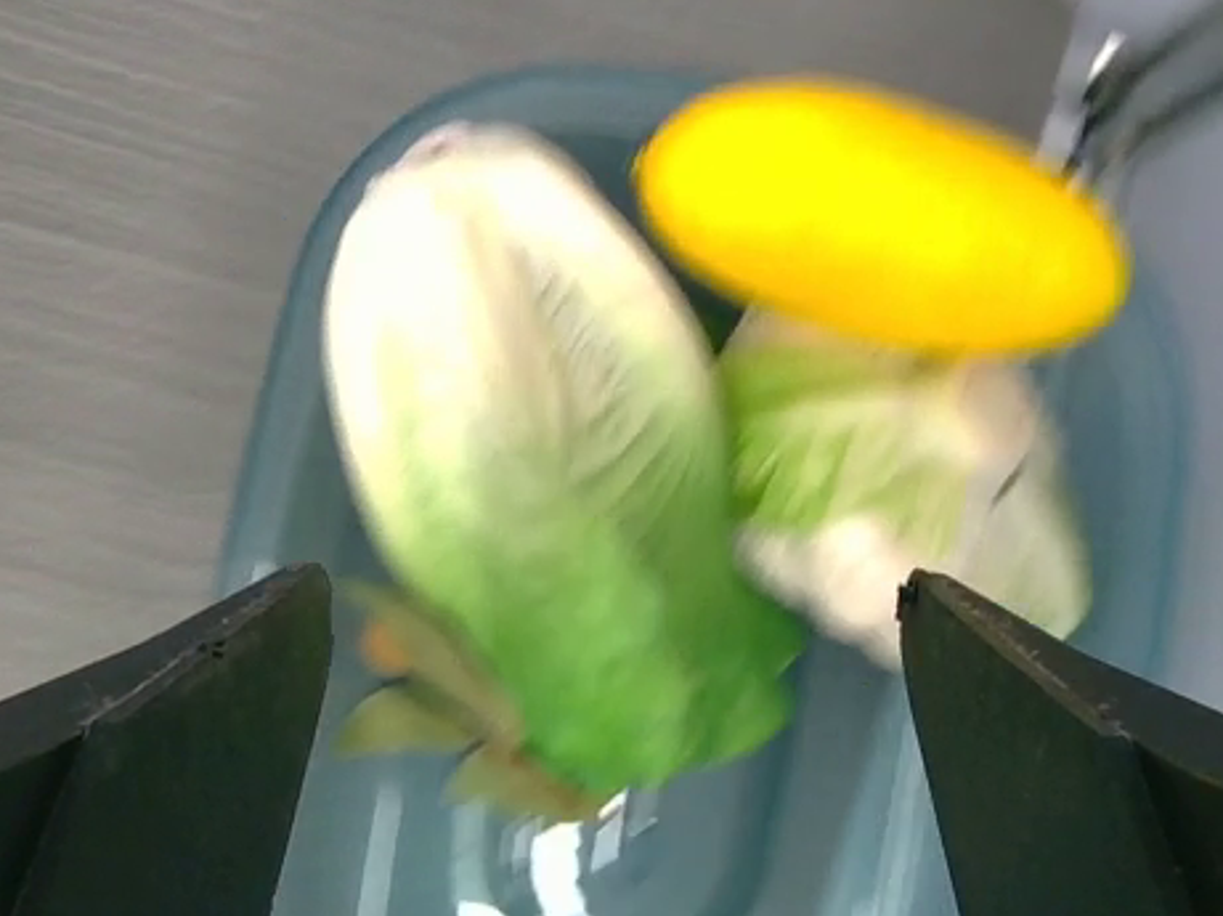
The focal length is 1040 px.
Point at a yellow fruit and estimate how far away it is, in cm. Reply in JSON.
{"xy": [847, 208], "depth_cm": 24.0}
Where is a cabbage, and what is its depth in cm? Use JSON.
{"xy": [882, 463], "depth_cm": 27.0}
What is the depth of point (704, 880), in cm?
35.4
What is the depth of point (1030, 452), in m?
0.283
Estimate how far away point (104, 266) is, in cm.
33.8
